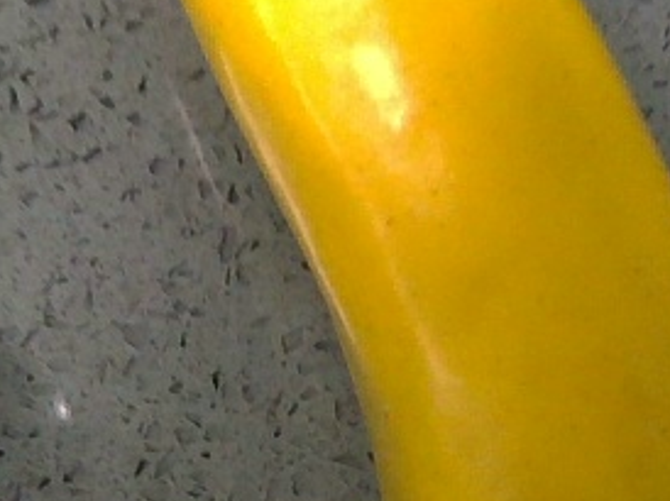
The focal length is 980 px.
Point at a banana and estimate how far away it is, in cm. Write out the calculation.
Pixel: (429, 189)
Opposite edges: (299, 237), (647, 127)
Size in the image = √((647 − 299)² + (237 − 127)²) = 365 px
Actual size ≈ 3.5 cm
Depth = focal length × actual size / size in the image = 980 × 3.5 / 365 = 9.4 cm
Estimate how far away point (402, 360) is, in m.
0.089
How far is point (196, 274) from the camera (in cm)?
12.2
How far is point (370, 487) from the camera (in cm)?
11.9
